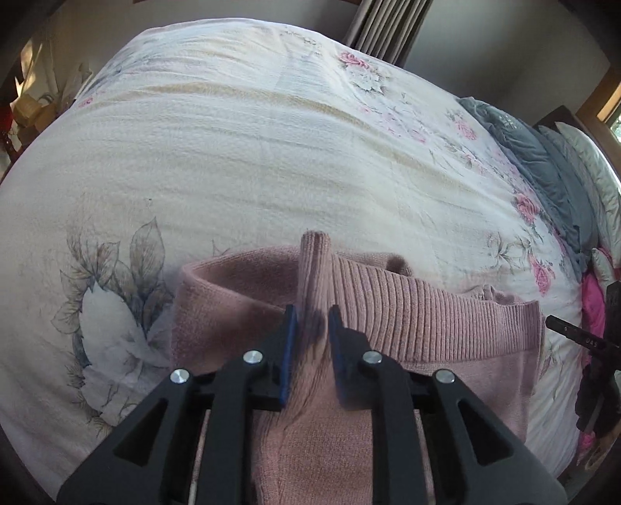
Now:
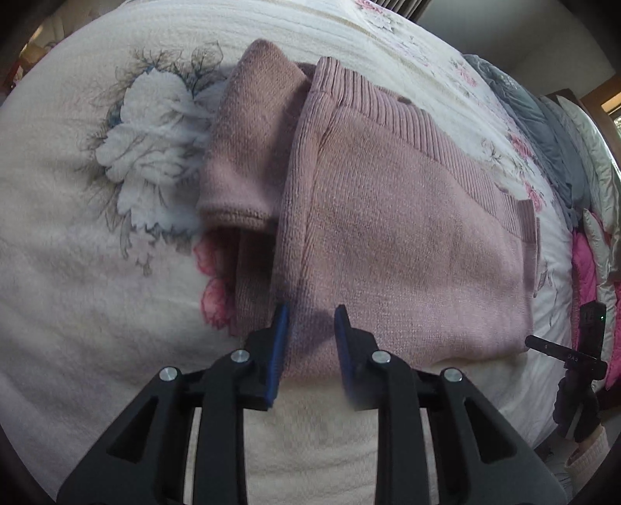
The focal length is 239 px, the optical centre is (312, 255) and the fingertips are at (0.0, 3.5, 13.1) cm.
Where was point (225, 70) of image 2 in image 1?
[170, 280]
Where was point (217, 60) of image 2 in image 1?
[159, 262]
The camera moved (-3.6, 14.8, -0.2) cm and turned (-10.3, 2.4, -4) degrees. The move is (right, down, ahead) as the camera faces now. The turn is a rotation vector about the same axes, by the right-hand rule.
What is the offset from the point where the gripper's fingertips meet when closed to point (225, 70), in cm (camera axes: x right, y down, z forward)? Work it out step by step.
Same point in image 1: (170, 280)
Lens distortion: too large to triangulate
Estimated depth ≈ 15.4 cm
Right of the camera ≈ -7.7 cm
Down from the camera ≈ -16.4 cm
Offset = (right, down, depth) - fingertips = (-7.7, -16.4, 15.4) - (0.0, 3.5, 13.1) = (-7.7, -19.9, 2.3) cm
If I closed now, would that point be between the fingertips? no
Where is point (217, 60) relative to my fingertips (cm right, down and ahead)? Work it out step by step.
Same point in image 1: (159, 262)
Lens distortion: too large to triangulate
Estimated depth ≈ 15.1 cm
Right of the camera ≈ -8.7 cm
Down from the camera ≈ -17.9 cm
Offset = (right, down, depth) - fingertips = (-8.7, -17.9, 15.1) - (0.0, 3.5, 13.1) = (-8.7, -21.4, 2.0) cm
If I closed now, would that point be between the fingertips? no
